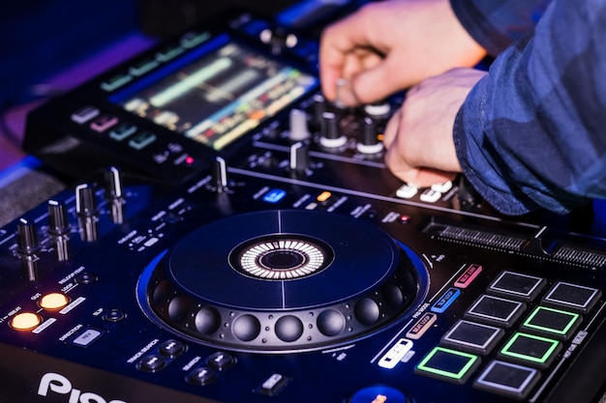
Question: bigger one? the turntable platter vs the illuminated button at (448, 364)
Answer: the turntable platter

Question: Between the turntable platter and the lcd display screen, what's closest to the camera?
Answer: the turntable platter

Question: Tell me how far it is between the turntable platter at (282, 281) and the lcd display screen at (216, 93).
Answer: about 12.4 inches

